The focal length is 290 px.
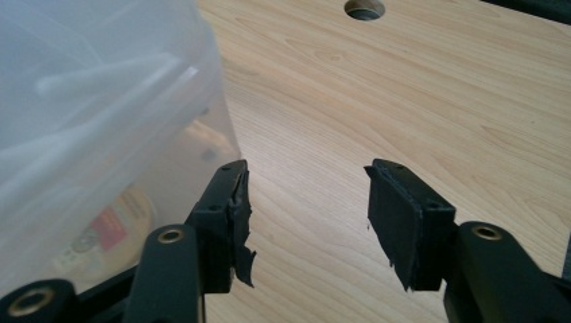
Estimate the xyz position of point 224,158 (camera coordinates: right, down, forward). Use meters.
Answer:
(-0.053, -0.003, 0.257)

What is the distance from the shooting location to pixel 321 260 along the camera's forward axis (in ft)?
0.688

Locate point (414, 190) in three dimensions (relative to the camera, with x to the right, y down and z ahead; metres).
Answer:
(0.035, 0.008, 0.078)

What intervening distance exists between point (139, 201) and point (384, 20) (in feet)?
1.072

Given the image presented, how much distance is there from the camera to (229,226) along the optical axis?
0.074 metres

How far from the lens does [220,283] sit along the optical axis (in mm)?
73

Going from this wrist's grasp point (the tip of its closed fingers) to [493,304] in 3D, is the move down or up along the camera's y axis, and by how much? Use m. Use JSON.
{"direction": "down", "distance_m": 0.018}

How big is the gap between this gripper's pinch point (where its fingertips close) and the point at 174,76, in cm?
8.9

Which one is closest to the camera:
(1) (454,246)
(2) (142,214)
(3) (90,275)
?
(1) (454,246)

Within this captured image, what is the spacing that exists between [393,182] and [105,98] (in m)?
0.126

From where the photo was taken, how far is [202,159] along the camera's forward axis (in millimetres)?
257

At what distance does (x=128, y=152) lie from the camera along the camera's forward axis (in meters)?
0.139

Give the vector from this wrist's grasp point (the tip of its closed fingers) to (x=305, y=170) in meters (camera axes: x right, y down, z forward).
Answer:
(0.008, 0.001, 0.135)

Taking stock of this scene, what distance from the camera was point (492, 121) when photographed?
0.265m

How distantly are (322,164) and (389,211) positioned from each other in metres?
0.164

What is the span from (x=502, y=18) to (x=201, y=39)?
0.362m

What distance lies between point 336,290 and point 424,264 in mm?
141

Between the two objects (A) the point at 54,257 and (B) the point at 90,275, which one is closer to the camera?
(A) the point at 54,257

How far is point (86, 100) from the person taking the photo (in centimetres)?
12.7

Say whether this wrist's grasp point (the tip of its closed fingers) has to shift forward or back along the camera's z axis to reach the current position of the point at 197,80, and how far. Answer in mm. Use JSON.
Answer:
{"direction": "forward", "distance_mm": 46}

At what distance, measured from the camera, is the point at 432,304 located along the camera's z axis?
19.2 centimetres

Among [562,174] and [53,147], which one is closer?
[53,147]

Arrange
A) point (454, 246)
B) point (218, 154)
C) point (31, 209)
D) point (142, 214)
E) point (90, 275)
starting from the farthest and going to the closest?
point (218, 154), point (142, 214), point (90, 275), point (31, 209), point (454, 246)

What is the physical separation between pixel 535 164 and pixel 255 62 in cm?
27.5

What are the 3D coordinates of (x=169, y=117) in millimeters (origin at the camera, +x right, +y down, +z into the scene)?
(-60, -23, 151)

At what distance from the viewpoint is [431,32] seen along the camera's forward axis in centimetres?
33.1

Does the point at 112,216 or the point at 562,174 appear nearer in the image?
the point at 112,216
